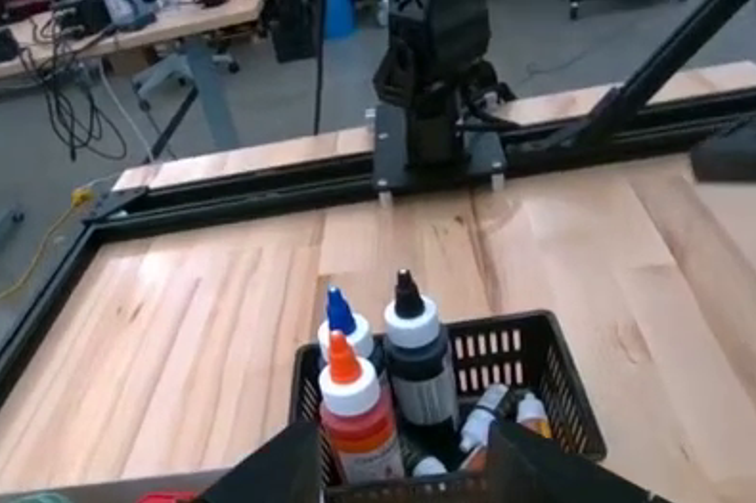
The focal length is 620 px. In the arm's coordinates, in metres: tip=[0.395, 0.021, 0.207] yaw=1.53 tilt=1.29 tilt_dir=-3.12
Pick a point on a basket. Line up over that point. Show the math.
Basket: pixel (510, 349)
Where the gripper would land: below the image
Offset right in the image: about 0.053 m
Offset up in the image: about 0.216 m
Image right, in the arm's axes = (cos(yaw), sin(yaw)) = (cos(1.53), sin(1.53)) = (0.041, 0.999)
Image up, in the arm's axes = (-sin(yaw), cos(yaw)) = (-0.999, 0.041)
Move = offset right * image right + offset up * image up = 0.053 * (0.041, 0.999) + 0.216 * (-0.999, 0.041) = (-0.214, 0.062) m
Goal = tip + move = (0.395, 0.021) + (-0.214, 0.062) = (0.181, 0.083) m
Length of the move = sqrt((-0.214)^2 + 0.062^2) = 0.223 m
Lined up already (within 0.02 m)? 0.223 >= 0.02, so no
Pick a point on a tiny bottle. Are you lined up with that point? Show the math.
Tiny bottle: pixel (356, 406)
Where the gripper would land: below the image
Offset right in the image: about -0.031 m
Offset up in the image: about 0.137 m
Image right, in the arm's axes = (cos(yaw), sin(yaw)) = (cos(1.53), sin(1.53)) = (0.041, 0.999)
Image up, in the arm's axes = (-sin(yaw), cos(yaw)) = (-0.999, 0.041)
Move = offset right * image right + offset up * image up = -0.031 * (0.041, 0.999) + 0.137 * (-0.999, 0.041) = (-0.138, -0.025) m
Goal = tip + move = (0.395, 0.021) + (-0.138, -0.025) = (0.257, -0.004) m
Length of the move = sqrt((-0.138)^2 + (-0.025)^2) = 0.140 m
Lined up (within 0.02 m)? 0.140 >= 0.02, so no
